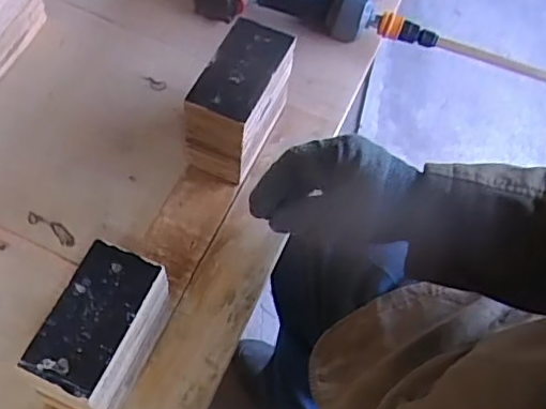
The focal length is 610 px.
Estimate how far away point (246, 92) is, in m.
0.565
